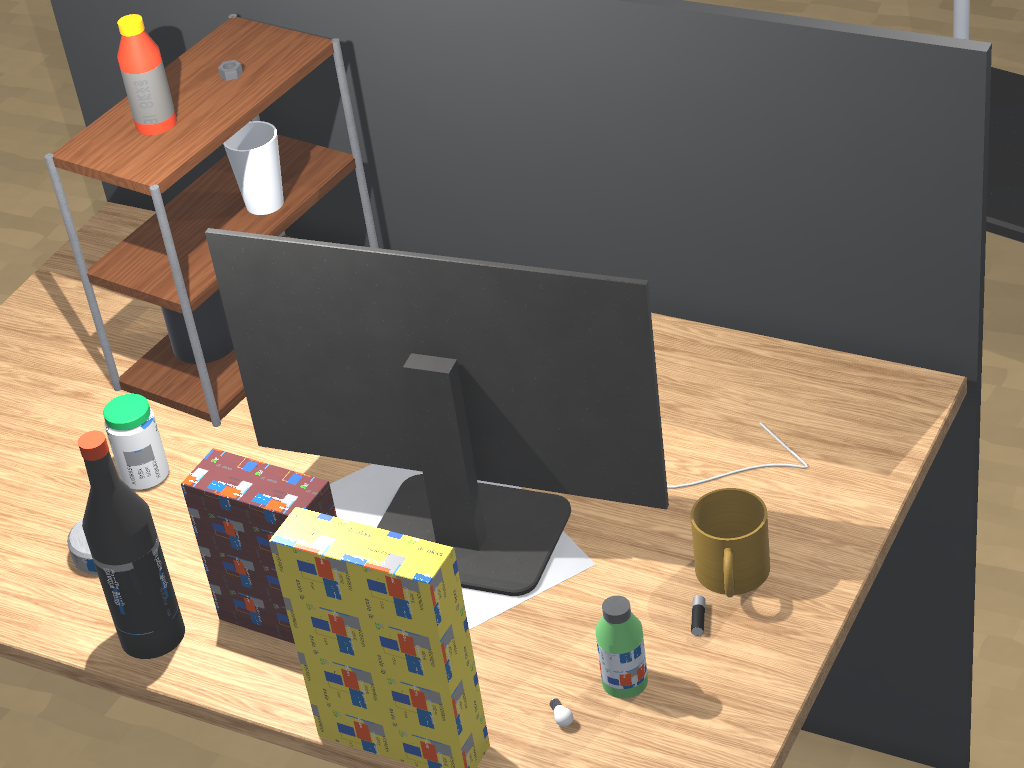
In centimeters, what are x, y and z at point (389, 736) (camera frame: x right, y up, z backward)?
(-13.0, -37.4, -226.8)

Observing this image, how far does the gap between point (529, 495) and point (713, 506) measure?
0.813 feet

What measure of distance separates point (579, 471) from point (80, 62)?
1109mm

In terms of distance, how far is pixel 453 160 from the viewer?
285.6cm

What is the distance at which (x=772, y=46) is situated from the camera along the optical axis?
2511mm

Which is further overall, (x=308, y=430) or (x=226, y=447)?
(x=226, y=447)

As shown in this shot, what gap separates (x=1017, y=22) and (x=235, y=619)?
2937 millimetres

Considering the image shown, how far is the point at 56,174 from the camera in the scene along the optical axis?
2.63 meters

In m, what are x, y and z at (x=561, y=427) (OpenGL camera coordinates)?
(0.055, -0.048, -2.376)

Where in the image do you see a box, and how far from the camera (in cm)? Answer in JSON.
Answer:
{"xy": [382, 640], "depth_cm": 216.5}

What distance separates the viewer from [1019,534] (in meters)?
3.54

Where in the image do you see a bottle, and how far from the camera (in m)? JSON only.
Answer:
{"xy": [128, 558], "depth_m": 2.355}

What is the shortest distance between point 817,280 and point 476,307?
22.92 inches

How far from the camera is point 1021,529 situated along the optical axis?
354.4cm

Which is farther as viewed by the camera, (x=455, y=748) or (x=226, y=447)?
(x=226, y=447)

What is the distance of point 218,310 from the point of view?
2816mm

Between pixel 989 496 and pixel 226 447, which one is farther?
pixel 989 496

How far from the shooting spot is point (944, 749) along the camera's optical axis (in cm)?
314.3

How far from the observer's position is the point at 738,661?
7.695ft
